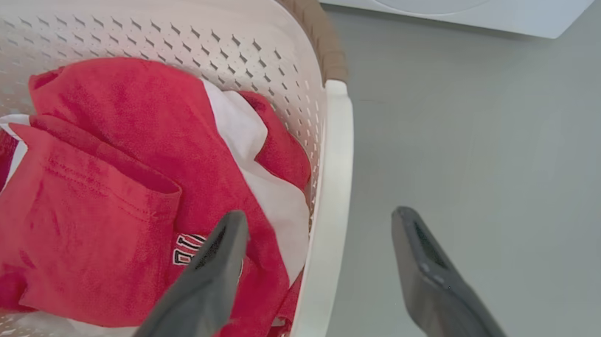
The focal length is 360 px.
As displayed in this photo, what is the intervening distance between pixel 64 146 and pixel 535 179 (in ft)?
1.090

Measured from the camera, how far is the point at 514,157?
29.7 cm

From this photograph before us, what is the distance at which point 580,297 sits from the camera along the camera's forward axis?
0.272m

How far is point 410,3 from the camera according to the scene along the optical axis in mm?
244

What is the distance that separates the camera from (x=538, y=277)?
279mm

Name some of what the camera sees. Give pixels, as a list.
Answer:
- garment (120,187)

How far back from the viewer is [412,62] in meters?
0.300

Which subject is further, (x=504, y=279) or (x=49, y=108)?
(x=504, y=279)

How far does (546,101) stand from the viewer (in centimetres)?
29.7

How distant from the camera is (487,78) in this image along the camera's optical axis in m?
0.302

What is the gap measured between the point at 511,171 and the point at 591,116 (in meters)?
0.084

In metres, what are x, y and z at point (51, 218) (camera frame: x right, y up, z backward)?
(-0.129, -0.026, -0.191)

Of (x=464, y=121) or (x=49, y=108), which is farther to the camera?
(x=464, y=121)

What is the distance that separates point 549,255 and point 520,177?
65mm

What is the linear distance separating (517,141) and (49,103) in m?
0.334

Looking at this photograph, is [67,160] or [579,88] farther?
[579,88]

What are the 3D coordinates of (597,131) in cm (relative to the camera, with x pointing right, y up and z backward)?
(24.7, 3.1, -29.0)

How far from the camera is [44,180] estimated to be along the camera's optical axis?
0.193m
